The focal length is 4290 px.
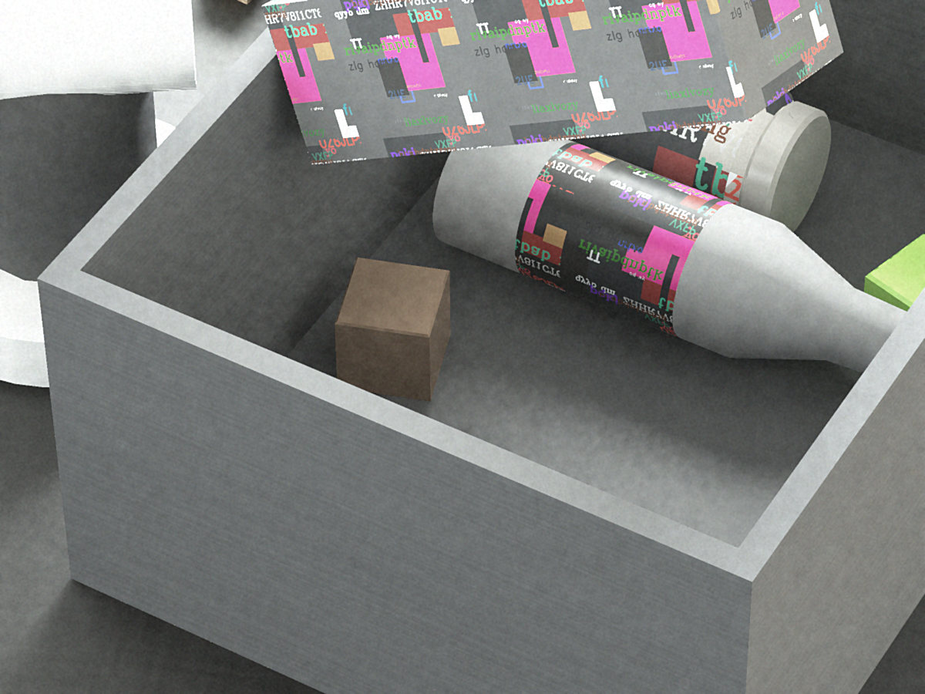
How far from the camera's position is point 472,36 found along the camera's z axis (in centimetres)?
161.9

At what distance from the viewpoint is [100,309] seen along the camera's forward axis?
1588mm

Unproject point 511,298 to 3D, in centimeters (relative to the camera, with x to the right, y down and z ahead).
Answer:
(2.1, -2.1, 182.2)

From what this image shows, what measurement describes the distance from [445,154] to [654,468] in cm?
19.8

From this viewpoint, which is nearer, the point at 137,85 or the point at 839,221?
the point at 137,85

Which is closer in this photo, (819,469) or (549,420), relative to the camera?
(819,469)

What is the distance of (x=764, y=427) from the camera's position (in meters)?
1.769

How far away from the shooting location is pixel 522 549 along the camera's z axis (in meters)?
1.548

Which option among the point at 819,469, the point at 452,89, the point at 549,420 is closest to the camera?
the point at 819,469

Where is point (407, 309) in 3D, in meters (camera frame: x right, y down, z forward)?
(-0.023, -0.015, 1.762)

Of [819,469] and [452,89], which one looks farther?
[452,89]

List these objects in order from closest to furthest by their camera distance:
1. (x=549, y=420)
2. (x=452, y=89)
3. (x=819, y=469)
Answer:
(x=819, y=469), (x=452, y=89), (x=549, y=420)

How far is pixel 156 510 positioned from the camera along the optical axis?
165.5 cm

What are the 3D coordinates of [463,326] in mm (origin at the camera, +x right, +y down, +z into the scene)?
(0, -9, 1811)

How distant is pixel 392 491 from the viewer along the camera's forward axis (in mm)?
1566

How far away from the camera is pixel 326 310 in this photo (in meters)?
1.818

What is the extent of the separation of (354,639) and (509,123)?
206 mm

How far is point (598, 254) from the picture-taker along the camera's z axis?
5.831 ft

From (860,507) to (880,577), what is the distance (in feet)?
0.228

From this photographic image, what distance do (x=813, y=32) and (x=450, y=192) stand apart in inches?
9.85

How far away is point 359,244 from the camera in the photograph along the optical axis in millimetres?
1825

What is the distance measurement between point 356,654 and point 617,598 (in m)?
0.149

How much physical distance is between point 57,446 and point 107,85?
0.148 meters
